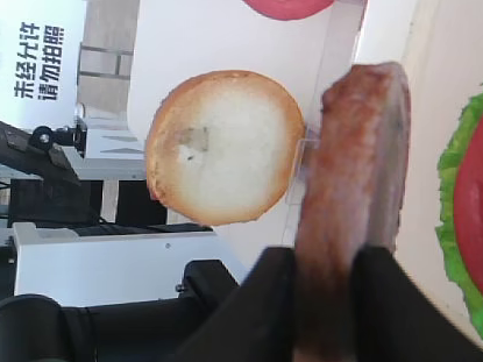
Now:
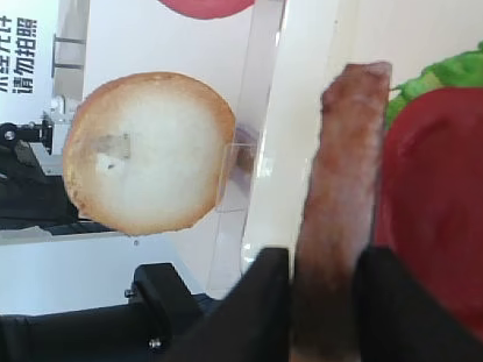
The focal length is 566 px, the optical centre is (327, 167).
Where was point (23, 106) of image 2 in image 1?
[48, 112]
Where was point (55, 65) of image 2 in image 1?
[80, 73]
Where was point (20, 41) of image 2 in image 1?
[47, 48]
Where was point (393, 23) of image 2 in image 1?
[474, 24]
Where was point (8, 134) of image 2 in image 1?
[43, 137]
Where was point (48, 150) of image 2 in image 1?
[81, 154]
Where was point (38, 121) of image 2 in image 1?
[72, 125]
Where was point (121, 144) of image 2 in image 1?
[201, 137]
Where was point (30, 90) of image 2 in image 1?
[55, 96]
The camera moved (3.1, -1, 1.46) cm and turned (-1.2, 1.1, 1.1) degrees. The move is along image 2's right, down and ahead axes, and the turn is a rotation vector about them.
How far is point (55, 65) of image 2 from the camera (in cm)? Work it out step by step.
Match in image 1: (80, 73)
Lens distortion: small
Without the rotation = (80, 73) rotated by (1.2, -1.1, -1.1) degrees = (64, 65)
Parallax in x = 64 - 55 = 9 px, too small to triangulate
Depth: about 269.7 cm
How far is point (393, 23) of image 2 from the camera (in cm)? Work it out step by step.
Match in image 1: (474, 24)
Lens distortion: small
Without the rotation = (474, 24) rotated by (1.2, -1.1, -1.1) degrees = (460, 9)
Parallax in x = 460 - 393 = 67 px
Pixels from centre = 460 - 327 = 133 px
Depth = (focal length * move right - pixels from centre * move ahead) / parallax = (566 * 3.1 - 133 * 1.46) / 67 = (1754.6 - 194.18) / 67 = 1560.42 / 67 = 23.3 cm
